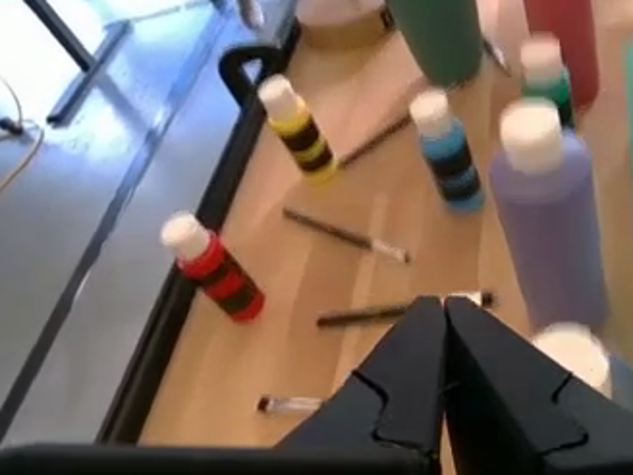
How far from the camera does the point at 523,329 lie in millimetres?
392

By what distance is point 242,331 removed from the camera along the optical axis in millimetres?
493

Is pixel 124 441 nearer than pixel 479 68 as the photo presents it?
Yes

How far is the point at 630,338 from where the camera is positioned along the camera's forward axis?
35.8cm

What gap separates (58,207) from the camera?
242.9 cm

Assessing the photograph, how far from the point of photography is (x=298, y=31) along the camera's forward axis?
2.421 ft

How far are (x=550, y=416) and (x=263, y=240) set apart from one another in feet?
1.606

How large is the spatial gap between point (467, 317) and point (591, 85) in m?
0.454

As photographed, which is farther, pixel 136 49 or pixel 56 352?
pixel 136 49

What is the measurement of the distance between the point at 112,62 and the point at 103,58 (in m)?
0.072

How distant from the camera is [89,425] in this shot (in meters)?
1.672

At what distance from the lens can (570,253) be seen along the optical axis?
0.307 meters

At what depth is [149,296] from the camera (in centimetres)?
189.9

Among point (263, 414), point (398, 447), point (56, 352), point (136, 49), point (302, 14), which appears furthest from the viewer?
point (136, 49)

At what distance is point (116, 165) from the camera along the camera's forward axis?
2.460 meters

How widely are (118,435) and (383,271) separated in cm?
22.1

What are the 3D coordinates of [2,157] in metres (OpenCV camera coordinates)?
(-1.361, -0.353, 2.859)

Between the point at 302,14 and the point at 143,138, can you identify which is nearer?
the point at 302,14

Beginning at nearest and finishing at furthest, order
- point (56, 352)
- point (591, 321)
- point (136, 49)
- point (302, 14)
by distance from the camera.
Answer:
point (591, 321) → point (302, 14) → point (56, 352) → point (136, 49)

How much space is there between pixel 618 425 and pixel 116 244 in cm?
217.6

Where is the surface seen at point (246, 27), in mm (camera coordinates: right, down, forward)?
(-306, -927, 2772)

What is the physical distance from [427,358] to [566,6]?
1.387ft

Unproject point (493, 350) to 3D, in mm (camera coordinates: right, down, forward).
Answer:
(23, 15, 80)
